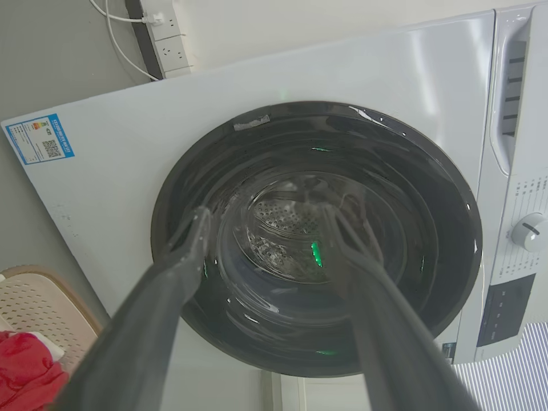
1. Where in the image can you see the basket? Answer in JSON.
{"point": [37, 302]}
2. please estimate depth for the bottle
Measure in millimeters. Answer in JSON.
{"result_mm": null}
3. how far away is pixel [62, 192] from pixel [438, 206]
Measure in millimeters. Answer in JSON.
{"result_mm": 607}
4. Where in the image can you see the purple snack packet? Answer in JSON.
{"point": null}
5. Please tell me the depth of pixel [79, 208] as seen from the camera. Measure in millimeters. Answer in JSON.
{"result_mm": 495}
